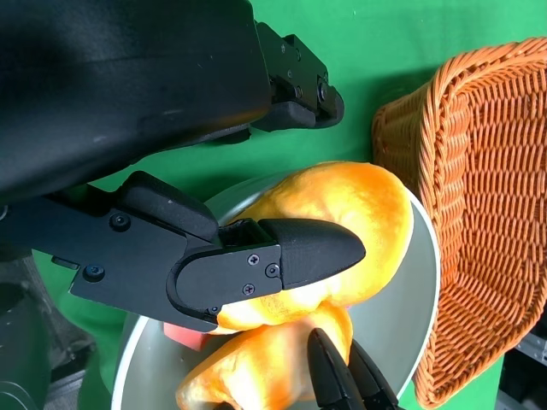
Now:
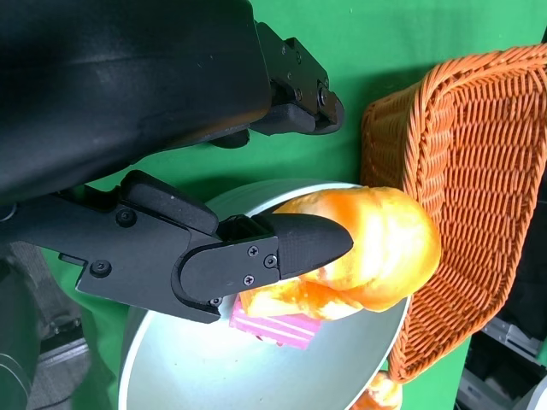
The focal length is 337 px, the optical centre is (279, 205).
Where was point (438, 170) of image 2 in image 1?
[456, 175]
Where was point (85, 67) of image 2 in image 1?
on the gripper
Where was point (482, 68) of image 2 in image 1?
[498, 61]
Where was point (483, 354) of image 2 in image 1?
[518, 373]
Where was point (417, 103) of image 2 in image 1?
[430, 99]
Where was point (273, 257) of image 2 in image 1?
[276, 266]
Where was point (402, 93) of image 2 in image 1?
[413, 94]
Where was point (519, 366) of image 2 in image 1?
out of view
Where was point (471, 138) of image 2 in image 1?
[490, 140]
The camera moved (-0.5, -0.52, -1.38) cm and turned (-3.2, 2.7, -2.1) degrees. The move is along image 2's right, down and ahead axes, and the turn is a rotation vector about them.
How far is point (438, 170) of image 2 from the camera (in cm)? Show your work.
In image 1: (456, 175)
Lens distortion: small
Without the rotation = (456, 175) rotated by (3.2, -2.7, 2.1) degrees = (438, 163)
Shift in y = 163 - 170 = -7 px, too small to triangulate
Depth by eye ≈ 36.3 cm
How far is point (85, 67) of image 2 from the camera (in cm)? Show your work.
In image 1: it moves with the camera, so can't triangulate
Depth by eye ≈ 6.5 cm
